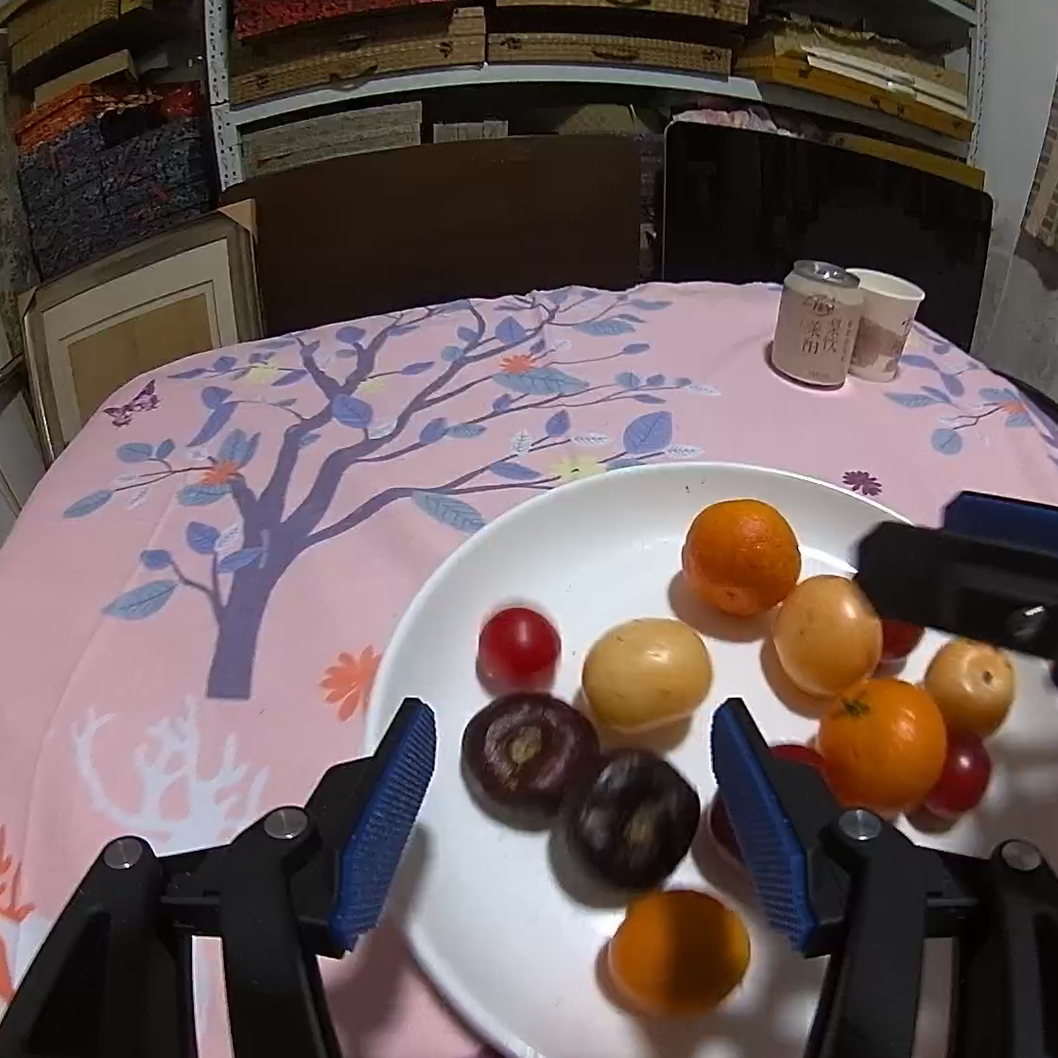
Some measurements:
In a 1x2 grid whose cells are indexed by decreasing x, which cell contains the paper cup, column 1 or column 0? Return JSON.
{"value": "column 0"}
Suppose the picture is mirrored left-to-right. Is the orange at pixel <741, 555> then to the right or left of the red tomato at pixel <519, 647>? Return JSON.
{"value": "left"}
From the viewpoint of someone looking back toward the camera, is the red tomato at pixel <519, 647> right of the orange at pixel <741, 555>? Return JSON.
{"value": "yes"}
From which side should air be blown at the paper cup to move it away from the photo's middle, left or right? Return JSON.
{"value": "left"}
